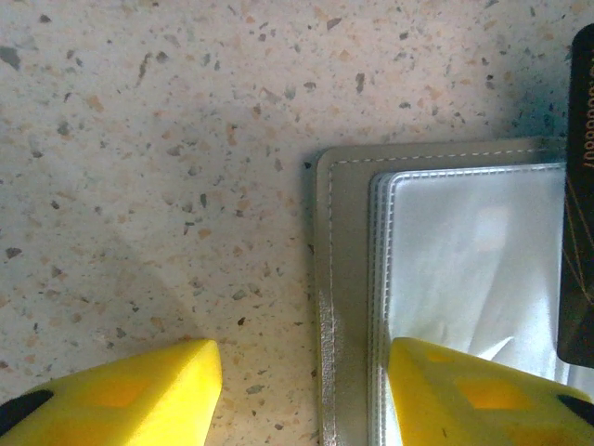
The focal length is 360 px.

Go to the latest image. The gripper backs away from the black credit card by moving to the left.
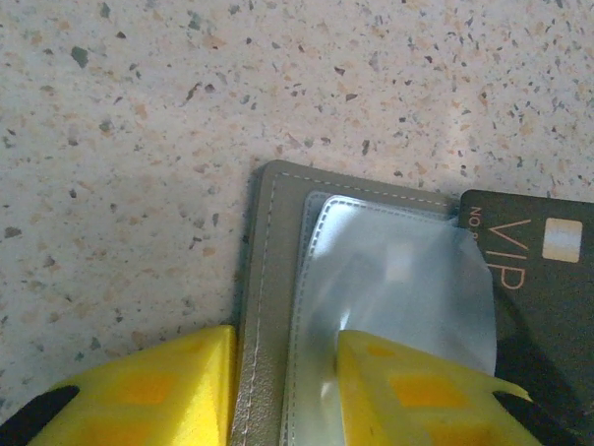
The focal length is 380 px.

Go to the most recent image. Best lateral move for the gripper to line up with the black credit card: right.
